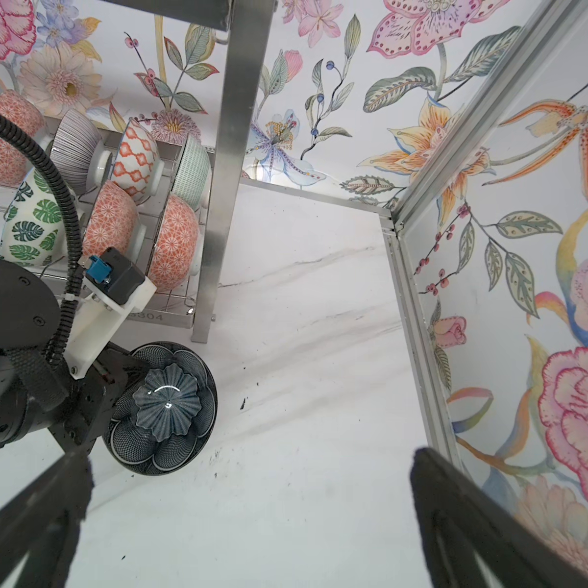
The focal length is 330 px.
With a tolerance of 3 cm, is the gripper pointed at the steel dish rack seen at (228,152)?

Nope.

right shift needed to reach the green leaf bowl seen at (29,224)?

Nope.

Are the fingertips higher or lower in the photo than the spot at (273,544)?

Higher.

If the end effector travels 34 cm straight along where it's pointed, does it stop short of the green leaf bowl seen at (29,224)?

Nope.

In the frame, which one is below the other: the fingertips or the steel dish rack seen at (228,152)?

The fingertips.

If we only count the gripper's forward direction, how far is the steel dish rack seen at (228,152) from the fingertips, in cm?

16.8

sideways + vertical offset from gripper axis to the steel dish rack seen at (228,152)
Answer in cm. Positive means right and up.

-1.0, 5.9

